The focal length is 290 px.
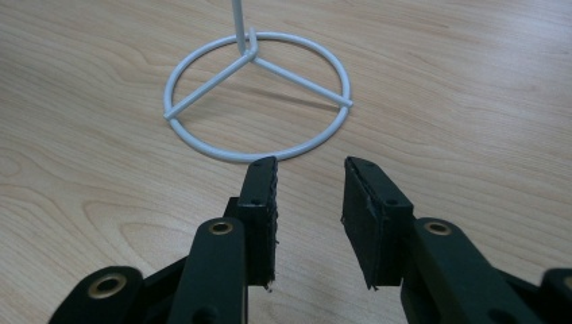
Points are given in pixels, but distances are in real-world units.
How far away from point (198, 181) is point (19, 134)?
0.429 feet

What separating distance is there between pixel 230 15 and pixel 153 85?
0.366 feet

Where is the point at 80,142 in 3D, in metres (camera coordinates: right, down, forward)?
(-0.134, -0.013, 0.189)

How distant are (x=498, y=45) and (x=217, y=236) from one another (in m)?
0.299

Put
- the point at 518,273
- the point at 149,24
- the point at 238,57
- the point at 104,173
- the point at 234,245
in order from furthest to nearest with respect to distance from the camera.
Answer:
the point at 149,24 → the point at 238,57 → the point at 104,173 → the point at 518,273 → the point at 234,245

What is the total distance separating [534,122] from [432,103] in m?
0.068

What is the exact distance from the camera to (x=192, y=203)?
16.5 centimetres

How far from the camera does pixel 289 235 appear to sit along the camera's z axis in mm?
153

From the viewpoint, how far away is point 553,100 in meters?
0.213

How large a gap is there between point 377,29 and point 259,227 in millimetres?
253

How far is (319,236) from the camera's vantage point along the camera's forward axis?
0.501 ft

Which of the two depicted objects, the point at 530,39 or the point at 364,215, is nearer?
the point at 364,215

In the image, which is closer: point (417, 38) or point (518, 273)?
point (518, 273)

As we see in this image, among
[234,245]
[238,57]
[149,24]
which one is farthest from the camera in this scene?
[149,24]

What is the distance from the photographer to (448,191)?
0.554ft

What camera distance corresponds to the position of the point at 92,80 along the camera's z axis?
8.84 inches

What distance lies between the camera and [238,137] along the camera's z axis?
192 mm

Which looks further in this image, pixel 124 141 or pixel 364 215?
pixel 124 141

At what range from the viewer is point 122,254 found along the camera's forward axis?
14.8 centimetres

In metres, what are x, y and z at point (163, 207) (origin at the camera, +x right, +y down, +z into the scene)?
(-0.068, 0.025, 0.163)

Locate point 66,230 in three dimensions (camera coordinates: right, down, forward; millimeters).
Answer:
(-117, 37, 155)

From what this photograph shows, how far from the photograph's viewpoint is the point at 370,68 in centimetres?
23.4

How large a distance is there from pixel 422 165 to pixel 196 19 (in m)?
0.238
